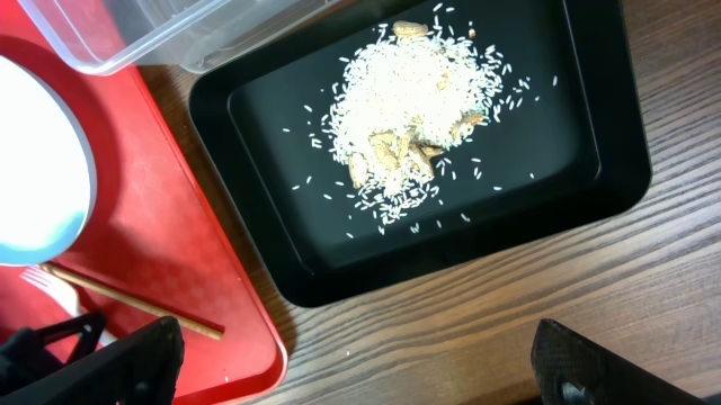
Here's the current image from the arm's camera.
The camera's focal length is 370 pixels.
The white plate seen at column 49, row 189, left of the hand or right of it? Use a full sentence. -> To center on the white plate, the arm must translate left.
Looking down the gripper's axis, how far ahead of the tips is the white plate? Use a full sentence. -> The gripper's remaining advance to be level with the white plate is 21.4cm.
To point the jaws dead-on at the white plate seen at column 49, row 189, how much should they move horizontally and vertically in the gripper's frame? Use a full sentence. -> The in-plane displacement from the gripper axis to the white plate seen at column 49, row 189 amounts to 26.7cm left and 4.9cm down.
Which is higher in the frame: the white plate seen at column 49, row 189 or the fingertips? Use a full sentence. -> The white plate seen at column 49, row 189 is higher in the frame.
